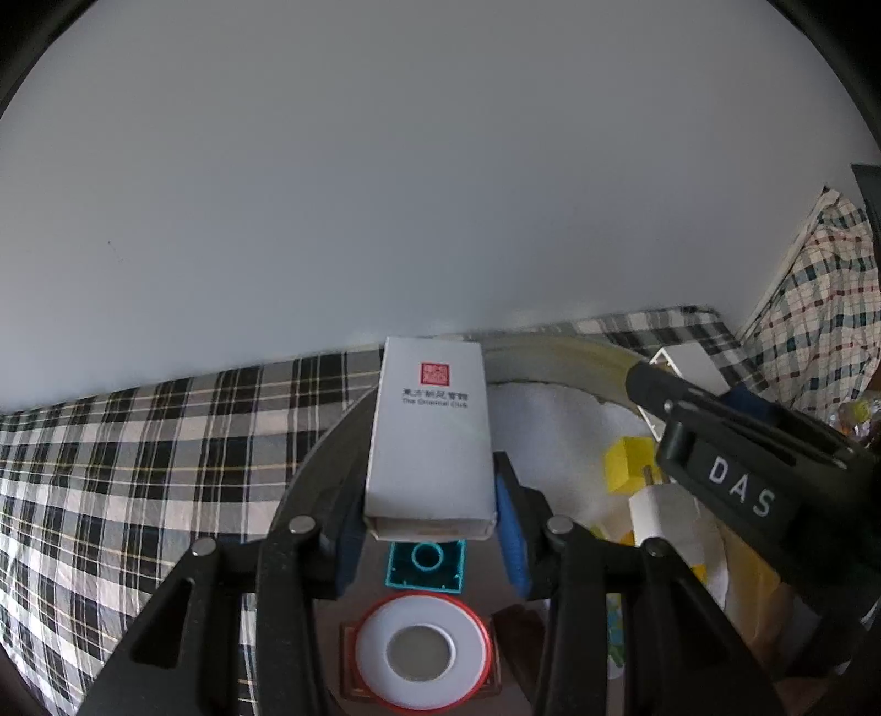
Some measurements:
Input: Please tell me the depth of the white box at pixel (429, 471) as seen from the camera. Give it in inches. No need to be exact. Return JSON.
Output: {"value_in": 4}
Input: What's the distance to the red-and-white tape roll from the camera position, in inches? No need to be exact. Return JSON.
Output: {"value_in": 4}
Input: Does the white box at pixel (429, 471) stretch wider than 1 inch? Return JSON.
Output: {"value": true}
